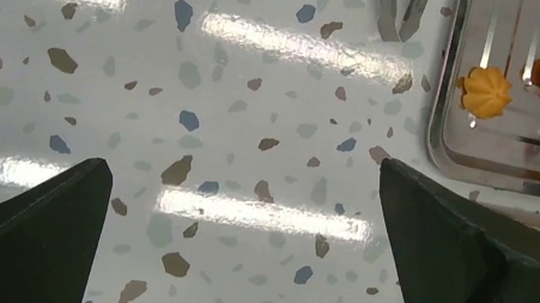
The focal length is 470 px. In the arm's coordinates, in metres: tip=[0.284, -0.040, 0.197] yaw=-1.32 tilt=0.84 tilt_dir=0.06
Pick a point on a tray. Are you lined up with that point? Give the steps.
Tray: at (502, 29)
Spot straight below the gripper: (197, 118)
Offset right in the picture ≈ 0.249 m
Offset up in the picture ≈ 0.069 m
Picture right, in the arm's axes = (cos(yaw), sin(yaw)) = (cos(-1.32), sin(-1.32)) = (0.248, -0.969)
Picture up, in the arm's axes = (-sin(yaw), cos(yaw)) = (0.969, 0.248)
Move = offset right × picture right + offset up × picture up = 0.249 × (0.248, -0.969) + 0.069 × (0.969, 0.248) = (0.129, -0.224) m
New position = tip + move = (0.284, -0.040) + (0.129, -0.224) = (0.413, -0.264) m
Length of the move = √(0.129² + (-0.224)²) = 0.258 m
Lined up (within 0.02 m)? 0.258 ≥ 0.02, so no
